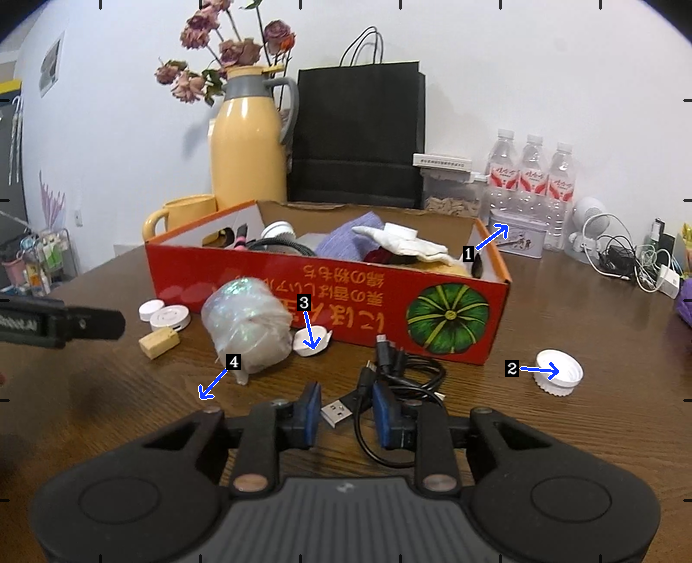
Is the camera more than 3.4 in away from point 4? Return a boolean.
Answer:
true
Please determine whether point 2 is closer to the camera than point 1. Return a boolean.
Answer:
true
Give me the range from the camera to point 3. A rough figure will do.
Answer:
approximately 9 in
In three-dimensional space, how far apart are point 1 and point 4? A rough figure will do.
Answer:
approximately 20 in
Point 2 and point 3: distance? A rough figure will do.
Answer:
approximately 7 in
